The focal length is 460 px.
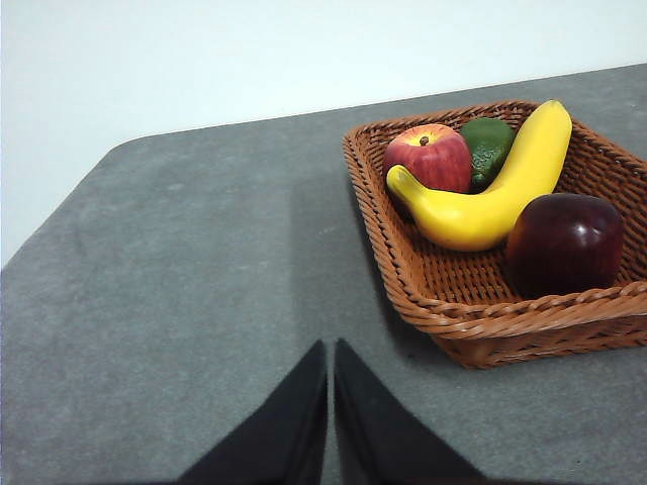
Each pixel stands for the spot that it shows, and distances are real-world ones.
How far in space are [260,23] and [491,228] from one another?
0.481 metres

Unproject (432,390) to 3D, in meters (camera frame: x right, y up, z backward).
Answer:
(0.055, -0.081, -0.251)

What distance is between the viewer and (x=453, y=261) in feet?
1.079

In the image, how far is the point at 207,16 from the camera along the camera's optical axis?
62.0 centimetres

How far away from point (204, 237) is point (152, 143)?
0.328m

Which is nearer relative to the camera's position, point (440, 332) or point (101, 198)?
point (440, 332)

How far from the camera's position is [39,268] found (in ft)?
1.337

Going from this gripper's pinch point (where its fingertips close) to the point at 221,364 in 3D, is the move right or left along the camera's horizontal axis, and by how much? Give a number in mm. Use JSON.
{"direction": "left", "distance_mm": 69}

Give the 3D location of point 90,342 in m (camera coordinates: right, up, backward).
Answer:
(-0.166, -0.068, -0.318)

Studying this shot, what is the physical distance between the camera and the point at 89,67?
637mm

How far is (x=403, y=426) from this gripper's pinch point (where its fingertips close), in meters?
0.045

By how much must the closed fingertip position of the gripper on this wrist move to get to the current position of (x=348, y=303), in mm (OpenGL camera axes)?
(11, -13, -197)

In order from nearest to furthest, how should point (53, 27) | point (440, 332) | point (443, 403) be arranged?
point (440, 332), point (443, 403), point (53, 27)

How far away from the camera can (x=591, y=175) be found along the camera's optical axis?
349 millimetres

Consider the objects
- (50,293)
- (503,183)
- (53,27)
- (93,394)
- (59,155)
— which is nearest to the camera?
(93,394)

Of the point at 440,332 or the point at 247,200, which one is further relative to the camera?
the point at 247,200

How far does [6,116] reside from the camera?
0.656 metres

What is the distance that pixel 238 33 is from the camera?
635 mm

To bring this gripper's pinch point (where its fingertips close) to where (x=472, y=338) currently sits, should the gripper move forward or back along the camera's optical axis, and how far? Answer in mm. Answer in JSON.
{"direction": "forward", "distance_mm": 87}

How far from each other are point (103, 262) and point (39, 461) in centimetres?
19.4

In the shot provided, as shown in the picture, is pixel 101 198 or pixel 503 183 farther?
pixel 101 198

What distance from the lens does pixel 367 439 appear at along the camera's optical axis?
0.250 ft

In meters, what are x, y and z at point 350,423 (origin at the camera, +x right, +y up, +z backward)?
(0.004, -0.036, -0.092)

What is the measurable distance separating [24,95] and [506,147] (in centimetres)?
64.6

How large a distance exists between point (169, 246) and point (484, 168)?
281 mm

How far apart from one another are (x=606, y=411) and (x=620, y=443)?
0.017 m

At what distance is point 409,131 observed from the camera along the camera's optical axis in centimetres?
37.4
